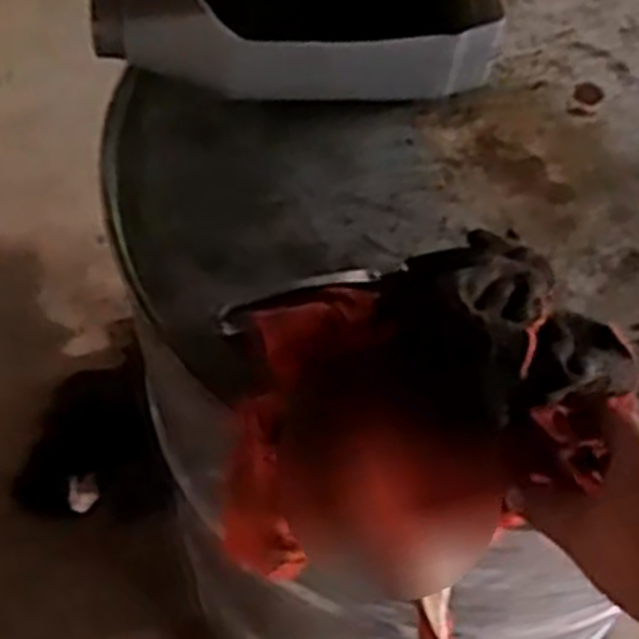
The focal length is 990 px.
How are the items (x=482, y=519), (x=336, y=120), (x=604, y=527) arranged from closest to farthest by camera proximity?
(x=604, y=527)
(x=482, y=519)
(x=336, y=120)

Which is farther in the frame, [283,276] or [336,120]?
[336,120]

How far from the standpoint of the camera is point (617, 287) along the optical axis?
68.2 centimetres

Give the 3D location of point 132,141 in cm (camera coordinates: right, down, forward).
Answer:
(-13.6, -12.9, 71.9)

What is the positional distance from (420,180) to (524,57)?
14.6 centimetres

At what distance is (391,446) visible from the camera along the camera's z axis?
1.905 ft

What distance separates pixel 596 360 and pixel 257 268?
9.17 inches

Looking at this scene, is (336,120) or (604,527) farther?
(336,120)

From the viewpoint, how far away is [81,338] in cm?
169.3

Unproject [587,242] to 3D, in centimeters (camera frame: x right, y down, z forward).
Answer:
(18.7, -5.4, 70.3)

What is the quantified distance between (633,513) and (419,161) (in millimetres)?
349

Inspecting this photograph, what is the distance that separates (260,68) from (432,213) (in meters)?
0.156

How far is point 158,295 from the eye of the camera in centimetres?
67.1

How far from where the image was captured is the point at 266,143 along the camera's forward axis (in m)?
0.722

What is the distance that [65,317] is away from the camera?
66.89 inches

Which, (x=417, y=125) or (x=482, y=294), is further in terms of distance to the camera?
(x=417, y=125)

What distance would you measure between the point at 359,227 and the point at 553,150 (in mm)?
164

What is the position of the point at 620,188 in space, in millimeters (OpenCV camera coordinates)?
(217, -94, 726)

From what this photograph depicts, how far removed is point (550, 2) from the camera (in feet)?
2.694

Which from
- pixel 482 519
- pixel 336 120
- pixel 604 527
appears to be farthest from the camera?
pixel 336 120

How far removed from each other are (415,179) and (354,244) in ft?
0.245

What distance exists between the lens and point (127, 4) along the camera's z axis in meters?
0.678

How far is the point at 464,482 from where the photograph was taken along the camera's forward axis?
564mm
